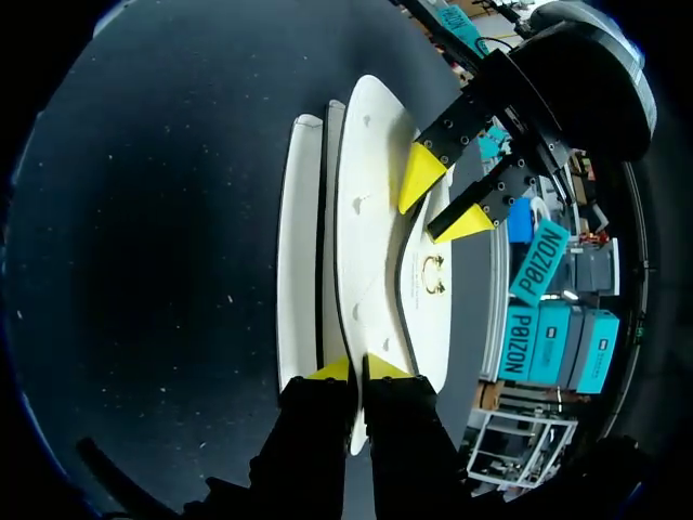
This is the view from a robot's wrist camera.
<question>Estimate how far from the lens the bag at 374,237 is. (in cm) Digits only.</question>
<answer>11</answer>
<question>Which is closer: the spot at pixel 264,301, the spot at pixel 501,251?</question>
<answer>spot at pixel 264,301</answer>
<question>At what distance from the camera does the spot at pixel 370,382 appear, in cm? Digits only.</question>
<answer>8</answer>
